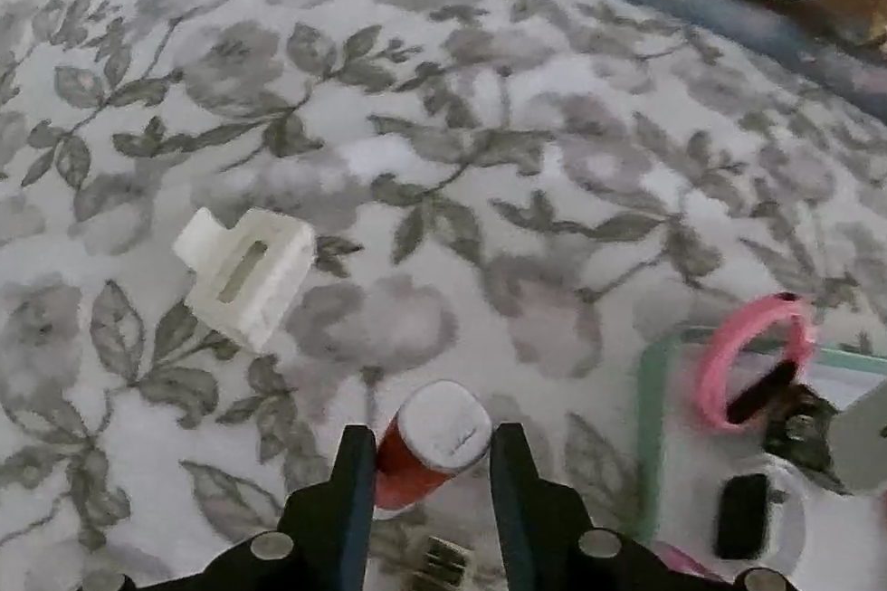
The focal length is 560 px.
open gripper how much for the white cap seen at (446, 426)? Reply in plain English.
The white cap seen at (446, 426): about 1.9 centimetres.
